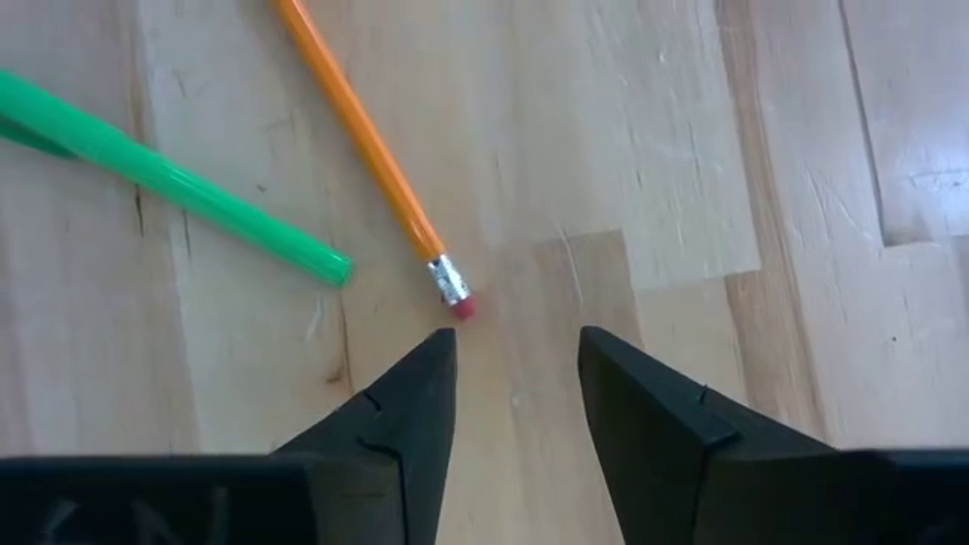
> Does moving the slim orange stick @ [327, 77] to the image centre require decreasing its x-coordinate?
no
> If a visual-servo error is the slim orange stick @ [327, 77]'s pixel position minus the green marker @ [41, 121]'s, does the x part of that error point left or right?
right
> What sign is the green marker @ [41, 121]'s horizontal offset from centre if leftward counts as positive, negative or positive?
positive
